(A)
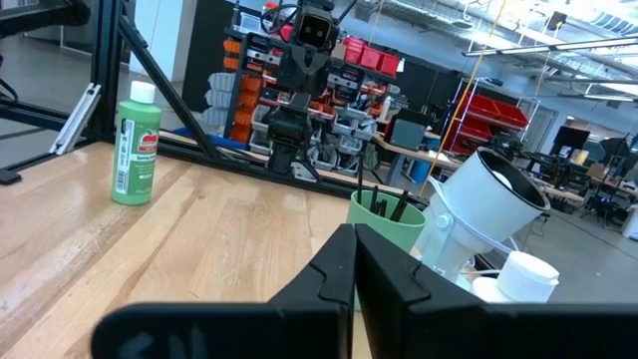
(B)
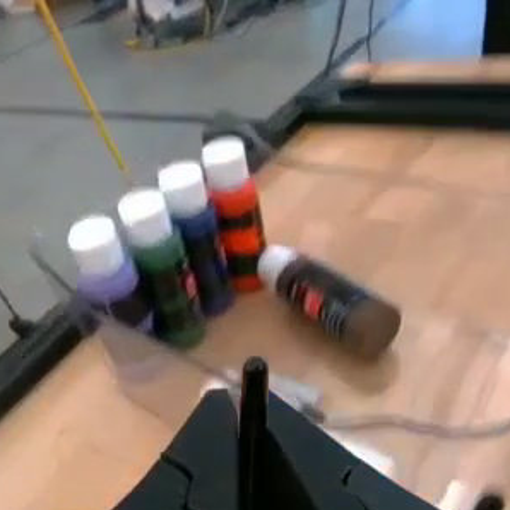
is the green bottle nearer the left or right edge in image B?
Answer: left
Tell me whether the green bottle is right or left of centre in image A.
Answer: left
